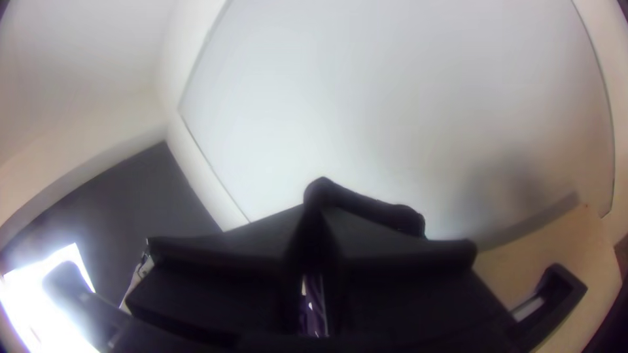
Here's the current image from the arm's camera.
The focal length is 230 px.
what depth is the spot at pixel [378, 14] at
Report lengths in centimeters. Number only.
51.2
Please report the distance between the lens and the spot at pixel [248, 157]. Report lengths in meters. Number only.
1.066
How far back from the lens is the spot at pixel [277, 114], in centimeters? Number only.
84.7
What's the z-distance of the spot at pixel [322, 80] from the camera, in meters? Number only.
0.693
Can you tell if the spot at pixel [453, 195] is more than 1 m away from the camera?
No.
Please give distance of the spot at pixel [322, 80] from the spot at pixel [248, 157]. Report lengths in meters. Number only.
0.572
